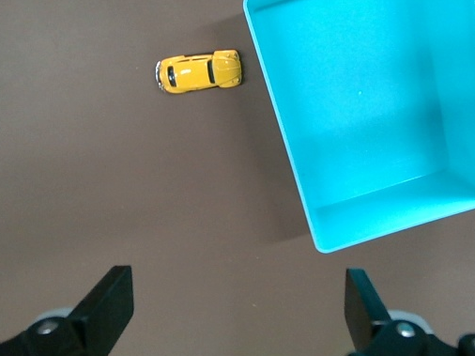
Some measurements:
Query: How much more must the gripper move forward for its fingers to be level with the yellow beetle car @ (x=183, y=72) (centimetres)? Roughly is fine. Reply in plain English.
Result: In the gripper's forward direction, the gap from the tips to the yellow beetle car @ (x=183, y=72) measures 30 cm.
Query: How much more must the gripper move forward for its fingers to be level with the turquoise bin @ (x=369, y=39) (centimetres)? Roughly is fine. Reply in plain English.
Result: In the gripper's forward direction, the gap from the tips to the turquoise bin @ (x=369, y=39) measures 34 cm.
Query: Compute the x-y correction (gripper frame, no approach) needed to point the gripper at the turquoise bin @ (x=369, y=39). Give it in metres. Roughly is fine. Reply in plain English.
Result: In the gripper's own frame, pointing the fingers straight at the turquoise bin @ (x=369, y=39) calls for a shift of 0.15 m right and 0.16 m up.
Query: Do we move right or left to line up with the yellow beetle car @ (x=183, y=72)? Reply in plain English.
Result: With the gripper as reference, the yellow beetle car @ (x=183, y=72) sits to the left.
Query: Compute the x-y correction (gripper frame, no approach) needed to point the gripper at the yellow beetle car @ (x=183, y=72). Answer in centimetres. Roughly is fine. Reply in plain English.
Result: The alignment correction needed for the yellow beetle car @ (x=183, y=72) in gripper coordinates is 9 cm left and 11 cm up.
